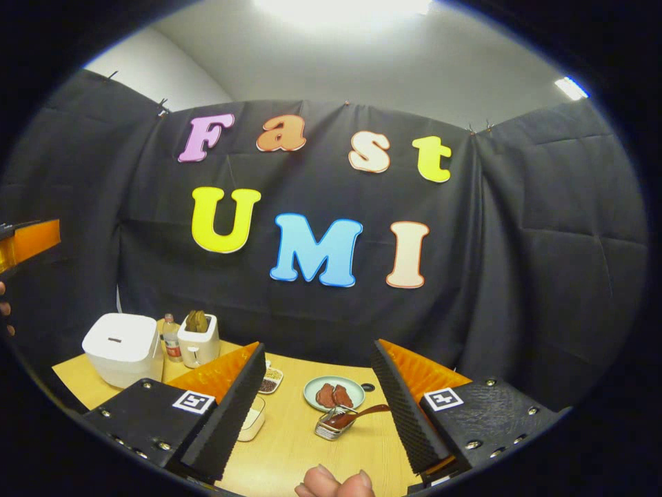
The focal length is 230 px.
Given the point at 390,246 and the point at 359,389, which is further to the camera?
the point at 390,246

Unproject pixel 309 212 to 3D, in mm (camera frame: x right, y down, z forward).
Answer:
(-85, -163, 863)

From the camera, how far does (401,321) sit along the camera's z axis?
33.76 inches

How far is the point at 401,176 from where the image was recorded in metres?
0.864

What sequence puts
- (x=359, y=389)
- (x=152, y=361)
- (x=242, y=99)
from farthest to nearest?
(x=242, y=99)
(x=359, y=389)
(x=152, y=361)

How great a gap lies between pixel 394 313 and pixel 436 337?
248 millimetres

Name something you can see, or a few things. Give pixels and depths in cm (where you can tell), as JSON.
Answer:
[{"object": "chopstick holder", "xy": [328, 430]}, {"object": "plate", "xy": [316, 387], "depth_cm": 58.5}, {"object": "rice cooker", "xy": [121, 348]}]

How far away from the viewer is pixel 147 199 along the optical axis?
0.783 meters

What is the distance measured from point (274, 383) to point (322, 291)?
0.445m

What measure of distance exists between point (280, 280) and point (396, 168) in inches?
28.39

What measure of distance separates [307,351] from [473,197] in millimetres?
1075

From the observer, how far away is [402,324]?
85.7cm

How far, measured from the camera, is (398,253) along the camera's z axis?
0.859m

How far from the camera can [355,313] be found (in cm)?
87.1

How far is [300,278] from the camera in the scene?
2.855 feet

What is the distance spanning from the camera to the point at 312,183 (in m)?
0.861

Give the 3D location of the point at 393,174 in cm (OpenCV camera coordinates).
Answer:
(26.7, -35.5, 86.5)

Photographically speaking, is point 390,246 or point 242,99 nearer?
point 390,246
